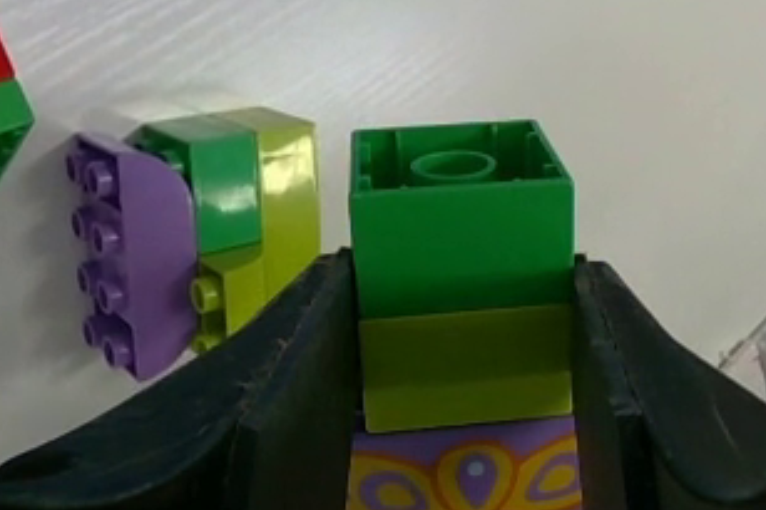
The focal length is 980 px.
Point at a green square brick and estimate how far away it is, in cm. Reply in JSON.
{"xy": [210, 150], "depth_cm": 26.1}
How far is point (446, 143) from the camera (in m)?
0.163
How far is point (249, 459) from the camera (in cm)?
8.3
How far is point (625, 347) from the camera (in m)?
0.103
